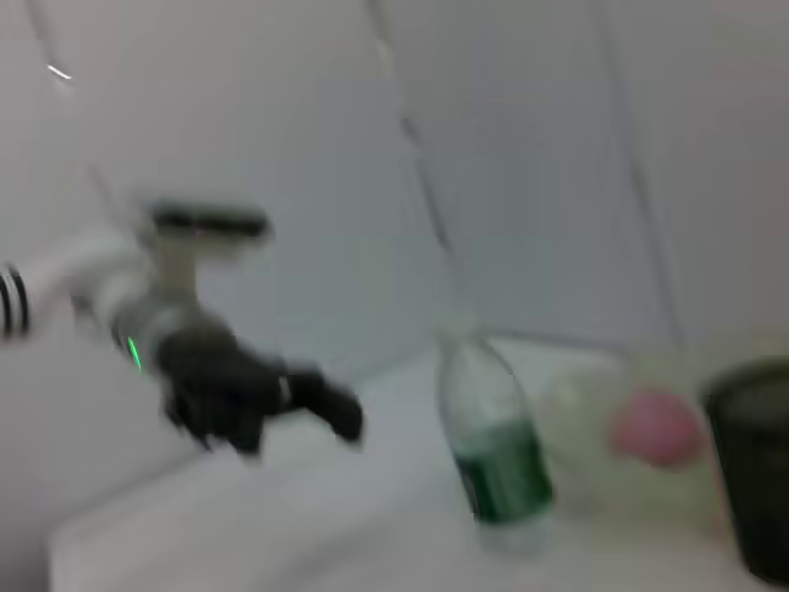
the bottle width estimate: 56mm
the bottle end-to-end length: 154mm
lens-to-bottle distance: 478mm
